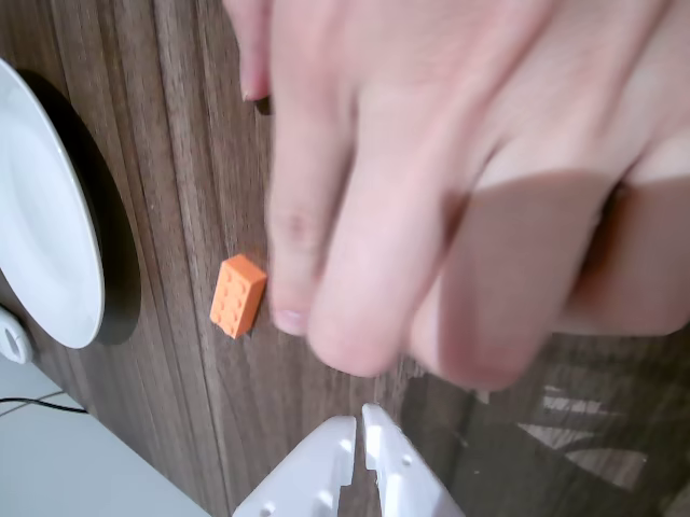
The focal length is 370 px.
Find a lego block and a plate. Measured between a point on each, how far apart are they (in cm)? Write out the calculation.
Lego block: pixel (238, 296), depth ≈ 15.7 cm
Plate: pixel (43, 226), depth ≈ 27.0 cm
Gap in the image plane ≈ 16.9 cm
Depth gap = 27.0 − 15.7 = 11.3 cm
Total distance = √(gap in the image plane² + depth gap²) = √(16.9² + 11.3²) = 20.3 cm
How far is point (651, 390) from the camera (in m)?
0.090
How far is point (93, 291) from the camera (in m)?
0.222
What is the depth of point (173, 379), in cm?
24.4
